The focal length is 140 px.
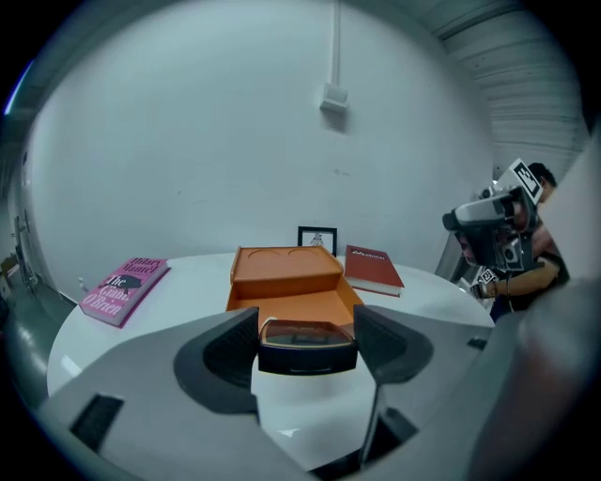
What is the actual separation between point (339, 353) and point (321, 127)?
58.3cm

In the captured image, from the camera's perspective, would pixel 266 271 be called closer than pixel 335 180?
Yes

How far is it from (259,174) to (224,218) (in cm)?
19.6

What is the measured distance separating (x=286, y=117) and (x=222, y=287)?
55.7 centimetres

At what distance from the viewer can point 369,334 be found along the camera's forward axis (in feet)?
0.268

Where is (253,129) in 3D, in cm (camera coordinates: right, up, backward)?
(-16.3, 36.5, -38.3)

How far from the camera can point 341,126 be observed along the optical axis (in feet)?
1.400

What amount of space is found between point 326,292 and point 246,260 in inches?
8.21

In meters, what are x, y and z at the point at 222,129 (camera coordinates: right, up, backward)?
(-0.267, 0.368, -0.362)

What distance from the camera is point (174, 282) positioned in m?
0.295

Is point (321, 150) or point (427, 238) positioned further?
point (427, 238)

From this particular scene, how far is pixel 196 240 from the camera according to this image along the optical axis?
466 mm

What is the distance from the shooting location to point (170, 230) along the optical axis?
0.432 m

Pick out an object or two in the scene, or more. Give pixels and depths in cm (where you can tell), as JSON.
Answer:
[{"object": "box", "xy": [292, 283], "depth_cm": 29.5}, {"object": "dark makeup compact", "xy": [309, 347]}]

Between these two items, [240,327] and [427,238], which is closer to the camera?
[240,327]

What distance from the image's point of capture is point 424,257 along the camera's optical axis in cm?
74.7

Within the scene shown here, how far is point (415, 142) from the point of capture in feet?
1.600

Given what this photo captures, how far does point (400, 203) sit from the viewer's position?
0.579 metres
